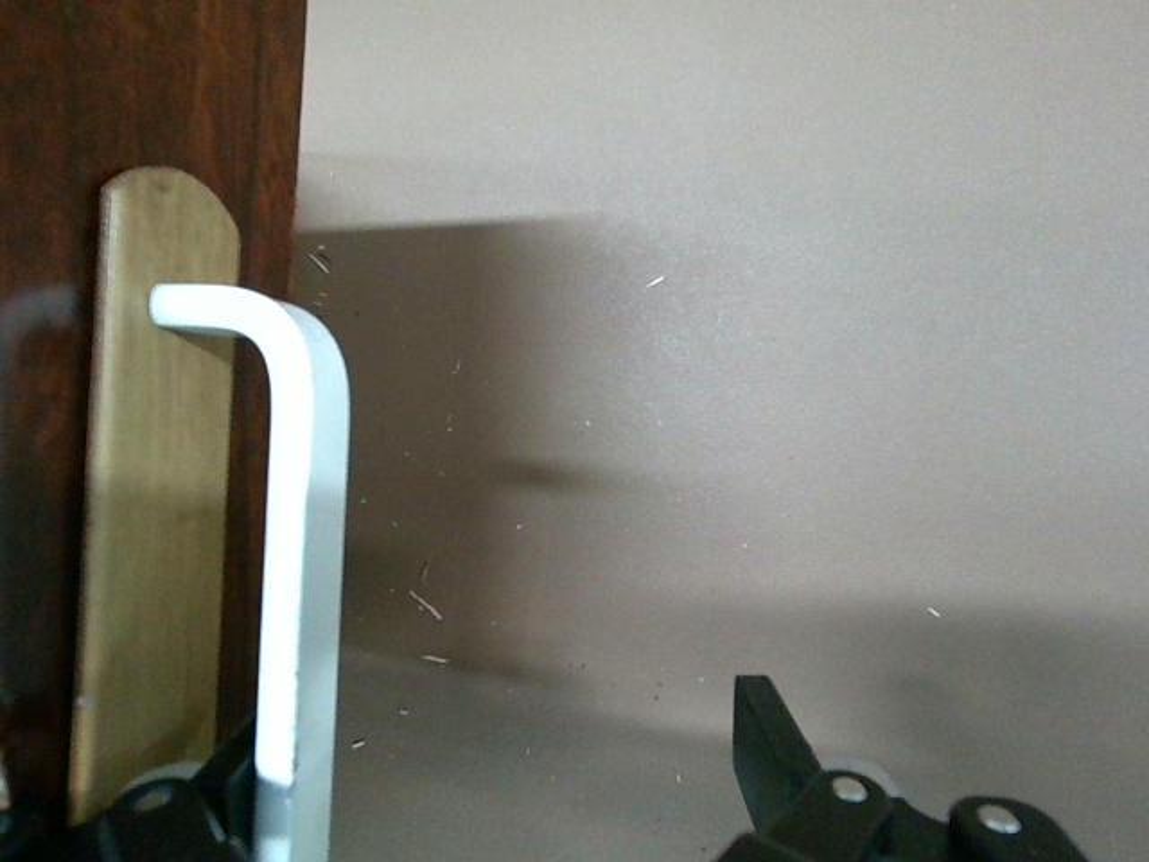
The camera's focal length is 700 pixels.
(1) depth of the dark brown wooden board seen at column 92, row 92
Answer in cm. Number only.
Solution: 10.6
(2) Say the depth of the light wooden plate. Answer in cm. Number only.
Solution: 11.5
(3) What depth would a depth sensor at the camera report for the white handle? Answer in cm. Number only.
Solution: 10.2
